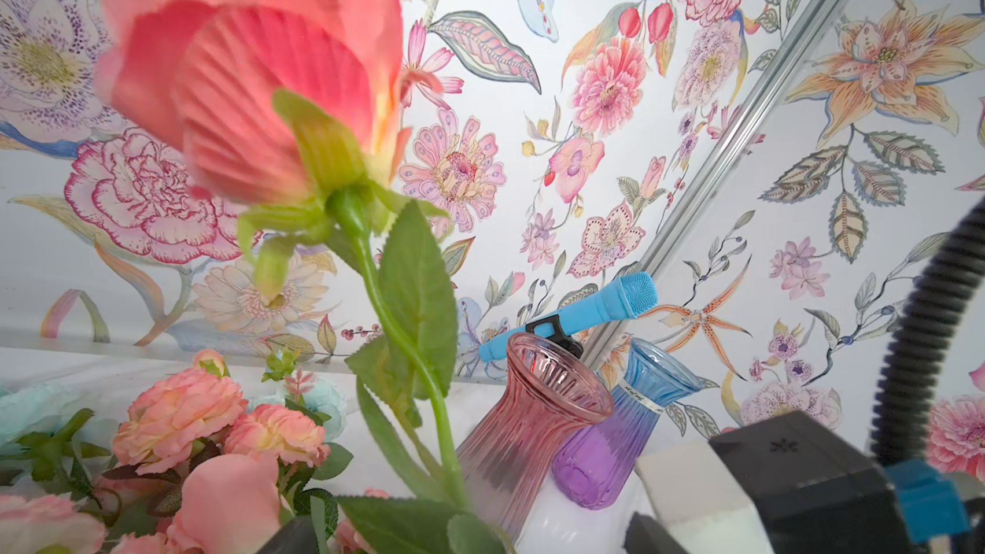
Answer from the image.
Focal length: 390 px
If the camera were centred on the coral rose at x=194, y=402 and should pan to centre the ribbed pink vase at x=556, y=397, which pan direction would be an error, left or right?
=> left
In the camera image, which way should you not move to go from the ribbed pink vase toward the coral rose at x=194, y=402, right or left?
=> right
